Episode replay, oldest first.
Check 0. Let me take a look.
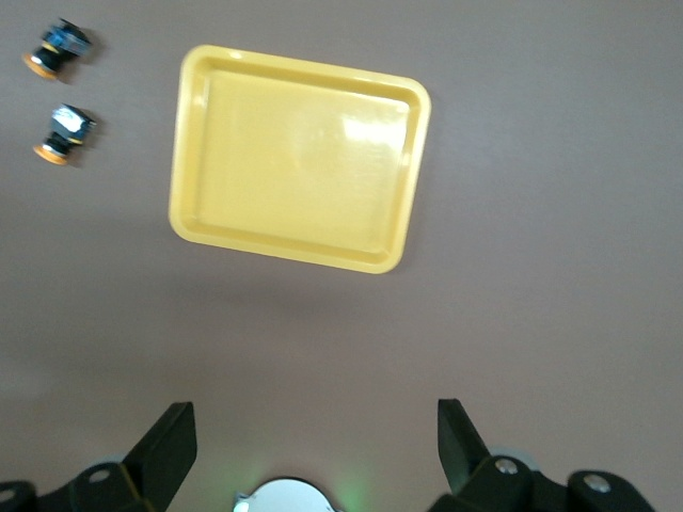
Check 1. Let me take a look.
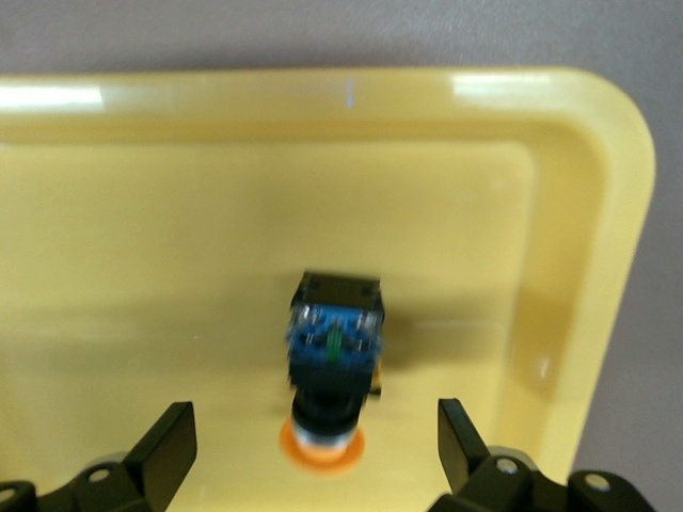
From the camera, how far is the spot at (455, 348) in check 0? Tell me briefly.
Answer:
I'd say 624 millimeters.
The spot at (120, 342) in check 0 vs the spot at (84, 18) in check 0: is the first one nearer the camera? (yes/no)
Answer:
no
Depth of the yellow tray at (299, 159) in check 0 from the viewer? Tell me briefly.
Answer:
The yellow tray at (299, 159) in check 0 sits about 584 millimeters away.
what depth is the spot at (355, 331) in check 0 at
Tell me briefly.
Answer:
627 millimeters, roughly.
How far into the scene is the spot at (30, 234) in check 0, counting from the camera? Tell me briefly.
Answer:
It's about 627 millimeters away.
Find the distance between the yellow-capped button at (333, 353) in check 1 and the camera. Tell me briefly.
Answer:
Approximately 155 millimeters.
